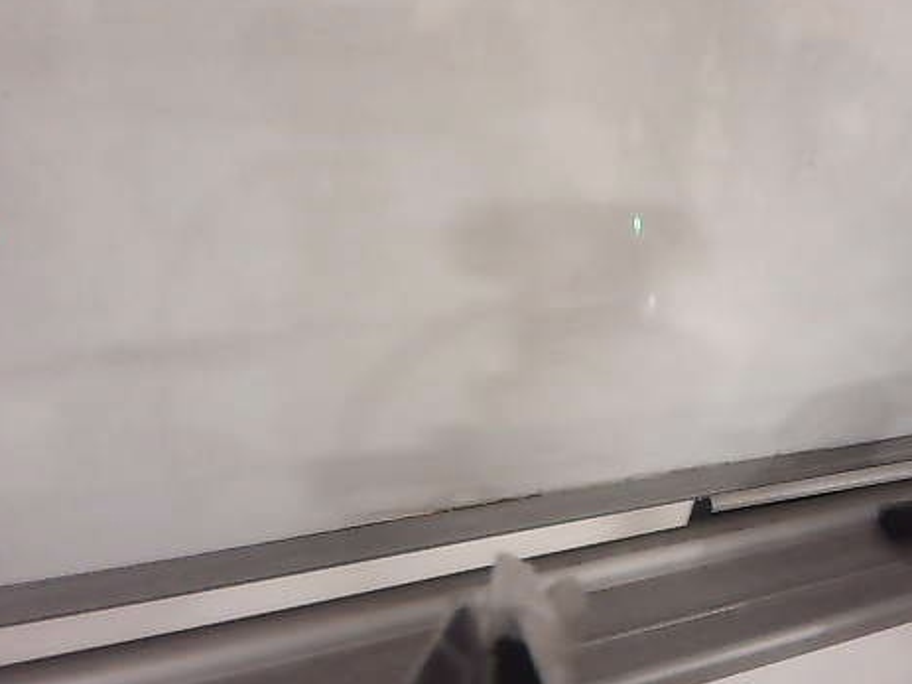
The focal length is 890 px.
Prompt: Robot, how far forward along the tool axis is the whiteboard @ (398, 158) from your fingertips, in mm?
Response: 180 mm

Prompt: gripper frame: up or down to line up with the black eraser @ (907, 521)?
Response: down

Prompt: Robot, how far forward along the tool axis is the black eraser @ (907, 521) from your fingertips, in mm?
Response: 273 mm

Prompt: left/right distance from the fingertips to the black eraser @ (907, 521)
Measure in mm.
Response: right by 178 mm

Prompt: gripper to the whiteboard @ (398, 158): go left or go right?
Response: left

